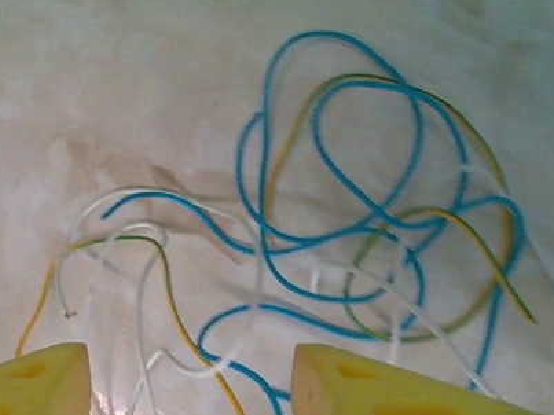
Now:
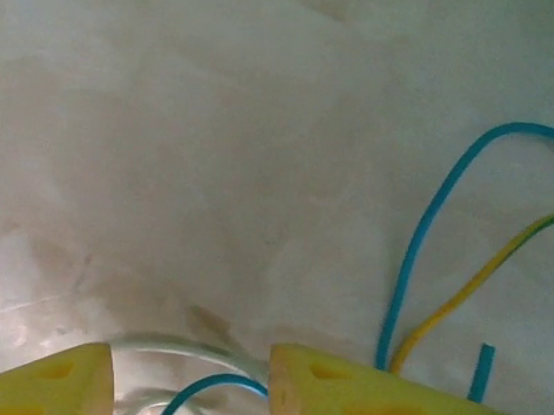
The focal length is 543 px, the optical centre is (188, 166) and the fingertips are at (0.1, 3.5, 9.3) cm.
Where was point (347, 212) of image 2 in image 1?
[231, 99]
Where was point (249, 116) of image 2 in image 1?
[176, 56]
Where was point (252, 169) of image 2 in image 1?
[179, 85]
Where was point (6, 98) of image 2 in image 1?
[55, 68]
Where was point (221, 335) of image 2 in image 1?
[170, 180]
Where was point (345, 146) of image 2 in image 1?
[227, 63]
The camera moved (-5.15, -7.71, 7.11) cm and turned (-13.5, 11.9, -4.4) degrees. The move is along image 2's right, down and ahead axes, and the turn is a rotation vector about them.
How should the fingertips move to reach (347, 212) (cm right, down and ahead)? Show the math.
Match in image 1: (231, 99)
Lens distortion: small
Corrected for the turn = (231, 99) rotated by (13.5, -11.9, 4.4) degrees = (127, -39)
Shift in y = -39 − 212 = -251 px
Pixels from centre = -39 − 166 = -205 px
Depth = (focal length × move down − pixels from centre × move ahead) / shift = (543 × (-7.71) − (-205) × 7.11) / (-251) = (-4186.53 − (-1457.55)) / (-251) = -2728.98 / (-251) = 10.9 cm
Right of the camera = (x − centre x) × depth / focal length = (347 − 188) × 10.9 / 543 = 3.2 cm
Down from the camera = (y − centre y) × depth / focal length = (212 − 166) × 10.9 / 543 = 0.9 cm
Offset = (right, down, depth) − fingertips = (3.2, 0.9, 10.9) − (0.1, 3.5, 9.3) = (3.1, -2.6, 1.6) cm
Between the fingers? no
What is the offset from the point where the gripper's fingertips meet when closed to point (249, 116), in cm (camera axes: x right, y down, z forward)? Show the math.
Match in image 1: (176, 56)
Lens distortion: small
Corrected for the turn = (176, 56) rotated by (13.5, -11.9, 4.4) degrees = (70, -97)
Shift in y = -97 − 116 = -213 px
Pixels from centre = -97 − 166 = -263 px
Depth = (focal length × move down − pixels from centre × move ahead) / shift = (543 × (-7.71) − (-263) × 7.11) / (-213) = (-4186.53 − (-1869.93)) / (-213) = -2316.6 / (-213) = 10.9 cm
Right of the camera = (x − centre x) × depth / focal length = (249 − 188) × 10.9 / 543 = 1.2 cm
Down from the camera = (y − centre y) × depth / focal length = (116 − 166) × 10.9 / 543 = -1.0 cm
Offset = (right, down, depth) − fingertips = (1.2, -1.0, 10.9) − (0.1, 3.5, 9.3) = (1.1, -4.5, 1.6) cm
Between the fingers? no
